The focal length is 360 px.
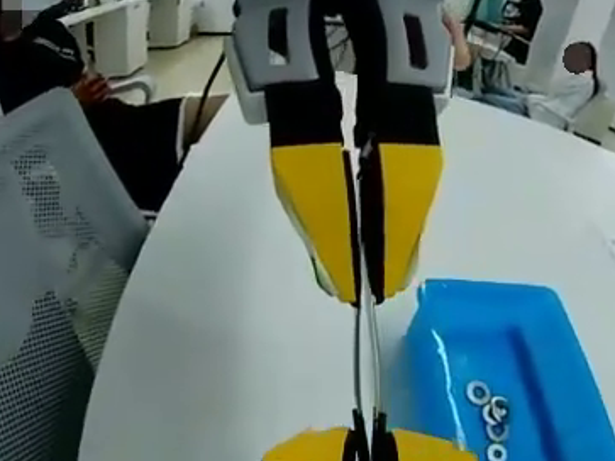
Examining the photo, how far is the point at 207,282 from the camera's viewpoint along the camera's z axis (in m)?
0.279

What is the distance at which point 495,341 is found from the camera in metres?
0.251

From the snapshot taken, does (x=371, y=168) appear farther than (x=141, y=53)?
No

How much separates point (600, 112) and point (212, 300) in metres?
4.011

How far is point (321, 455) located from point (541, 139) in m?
0.811

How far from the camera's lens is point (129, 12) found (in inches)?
96.40

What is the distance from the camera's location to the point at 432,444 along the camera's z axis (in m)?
0.081

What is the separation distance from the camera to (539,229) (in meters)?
0.384

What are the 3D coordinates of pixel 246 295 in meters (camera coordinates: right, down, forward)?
(-0.048, 0.049, 0.272)

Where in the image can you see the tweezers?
(365, 360)

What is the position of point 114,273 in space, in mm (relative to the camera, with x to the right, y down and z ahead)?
(-180, 34, 295)

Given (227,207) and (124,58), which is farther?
(124,58)

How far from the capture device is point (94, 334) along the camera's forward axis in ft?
0.872

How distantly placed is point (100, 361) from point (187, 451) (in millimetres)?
92

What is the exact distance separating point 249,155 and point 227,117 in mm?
121

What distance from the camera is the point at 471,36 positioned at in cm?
190.8

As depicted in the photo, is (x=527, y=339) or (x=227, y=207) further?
(x=227, y=207)

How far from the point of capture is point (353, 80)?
71.0cm
